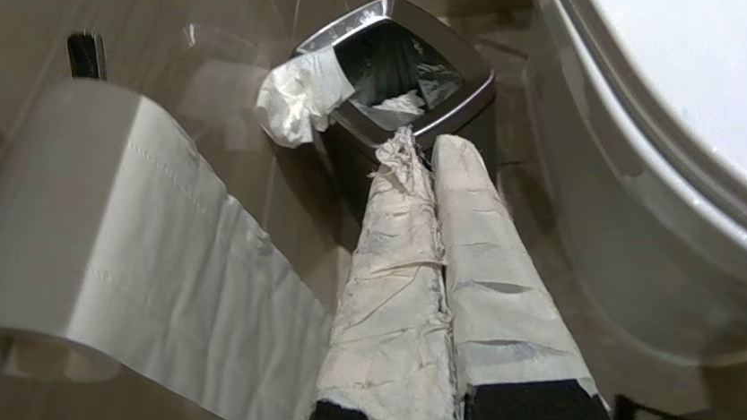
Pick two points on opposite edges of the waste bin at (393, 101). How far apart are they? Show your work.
Physical size ~ 18.6 cm
Endpoints: (331, 121), (493, 72)
Apparent size = sqrt((493 - 331)**2 + (121 - 72)**2) = 169 px
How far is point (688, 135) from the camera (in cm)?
36.7
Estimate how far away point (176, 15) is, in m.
0.453
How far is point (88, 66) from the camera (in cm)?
23.9
